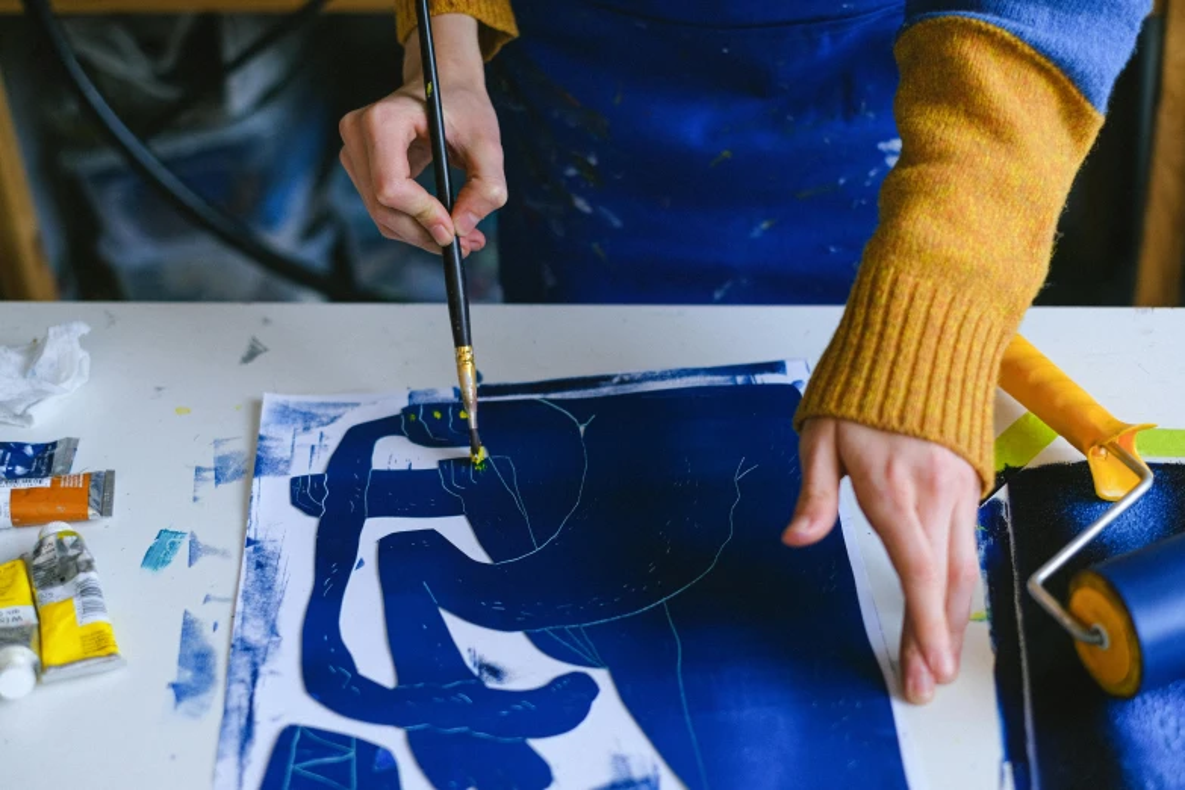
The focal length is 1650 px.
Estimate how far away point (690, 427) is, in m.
1.142
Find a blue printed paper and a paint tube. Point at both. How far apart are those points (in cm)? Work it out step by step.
Blue printed paper: at (548, 594), depth ≈ 102.3 cm
Paint tube: at (70, 607), depth ≈ 101.2 cm
Difference in the image plane ≈ 29.4 cm
Depth difference = 102.3 − 101.2 = 1.1 cm
Total distance = √(difference in the image plane² + depth difference²) = √(29.4² + 1.1²) = 29.4 cm
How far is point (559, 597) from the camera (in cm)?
102.1
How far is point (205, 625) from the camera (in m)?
1.014
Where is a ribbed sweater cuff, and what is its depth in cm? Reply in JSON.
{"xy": [914, 365], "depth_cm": 95.8}
